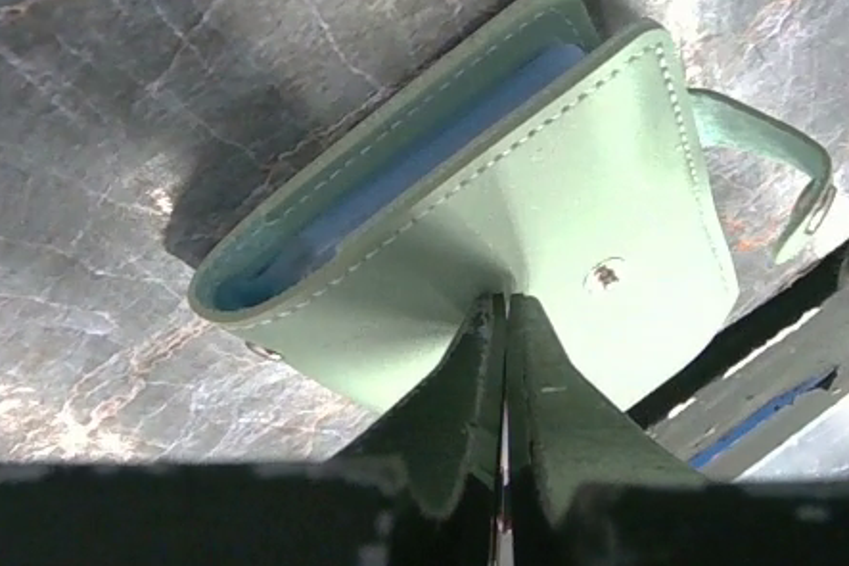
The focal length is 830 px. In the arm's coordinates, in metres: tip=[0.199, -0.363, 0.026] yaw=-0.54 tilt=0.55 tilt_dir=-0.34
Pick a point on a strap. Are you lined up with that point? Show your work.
Strap: at (765, 139)
Going straight down, the gripper lands at: (461, 252)
Error right in the picture ≈ 0.055 m
Error up in the picture ≈ 0.019 m
Picture right, in the arm's axes = (cos(yaw), sin(yaw)) = (cos(-0.54), sin(-0.54)) = (0.858, -0.514)
Picture up, in the arm's axes = (-sin(yaw), cos(yaw)) = (0.514, 0.858)
Move = error right · picture right + error up · picture up = 0.055 · (0.858, -0.514) + 0.019 · (0.514, 0.858) = (0.057, -0.012) m
New position = tip + move = (0.199, -0.363) + (0.057, -0.012) = (0.256, -0.375) m
Distance to move = √(0.057² + (-0.012)²) = 0.058 m
Lined up (within 0.02 m)? 0.058 ≥ 0.02, so no
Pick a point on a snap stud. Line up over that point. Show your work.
Snap stud: at (608, 271)
Going straight down, the gripper lands at: (461, 252)
Error right in the picture ≈ 0.022 m
Error up in the picture ≈ -0.001 m
Picture right, in the arm's axes = (cos(yaw), sin(yaw)) = (cos(-0.54), sin(-0.54)) = (0.858, -0.514)
Picture up, in the arm's axes = (-sin(yaw), cos(yaw)) = (0.514, 0.858)
Move = error right · picture right + error up · picture up = 0.022 · (0.858, -0.514) + (-0.001) · (0.514, 0.858) = (0.018, -0.012) m
New position = tip + move = (0.199, -0.363) + (0.018, -0.012) = (0.217, -0.375) m
Distance to move = √(0.018² + (-0.012)²) = 0.022 m
Already lined up (within 0.02 m)? 0.022 ≥ 0.02, so no
